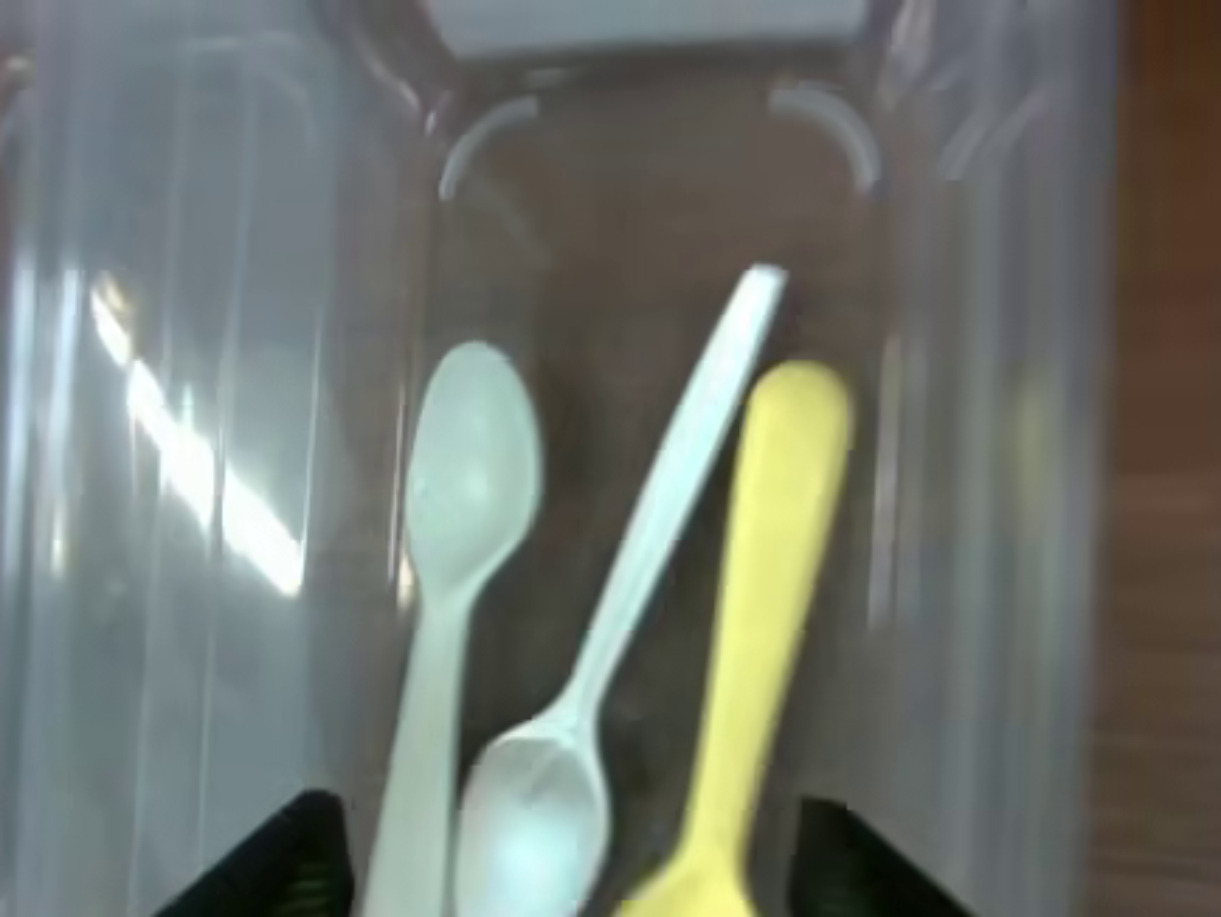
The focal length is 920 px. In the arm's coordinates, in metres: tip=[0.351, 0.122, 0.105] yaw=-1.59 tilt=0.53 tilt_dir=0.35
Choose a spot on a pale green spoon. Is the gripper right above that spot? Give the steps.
Pale green spoon: at (451, 648)
Spot straight below the gripper: (670, 692)
Error right in the image ≈ -0.051 m
Error up in the image ≈ 0.008 m
Image right, in the arm's axes = (cos(yaw), sin(yaw)) = (cos(-1.59), sin(-1.59)) = (-0.019, -1.000)
Image up, in the arm's axes = (-sin(yaw), cos(yaw)) = (1.000, -0.019)
Move = error right × image right + error up × image up = -0.051 × (-0.019, -1.000) + 0.008 × (1.000, -0.019) = (0.009, 0.051) m
Target = tip + move = (0.351, 0.122) + (0.009, 0.051) = (0.360, 0.173) m
Length of the move = √(0.009² + 0.051²) = 0.052 m
Lined up (within 0.02 m)? 0.052 ≥ 0.02, so no
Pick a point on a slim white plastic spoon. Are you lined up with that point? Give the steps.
Slim white plastic spoon: at (620, 634)
Spot straight below the gripper: (670, 692)
Error right in the image ≈ -0.011 m
Error up in the image ≈ 0.013 m
Image right, in the arm's axes = (cos(yaw), sin(yaw)) = (cos(-1.59), sin(-1.59)) = (-0.019, -1.000)
Image up, in the arm's axes = (-sin(yaw), cos(yaw)) = (1.000, -0.019)
Move = error right × image right + error up × image up = -0.011 × (-0.019, -1.000) + 0.013 × (1.000, -0.019) = (0.013, 0.011) m
Target = tip + move = (0.351, 0.122) + (0.013, 0.011) = (0.364, 0.133) m
Length of the move = √(0.013² + 0.011²) = 0.017 m
Lined up (within 0.02 m)? 0.017 < 0.02, so yes
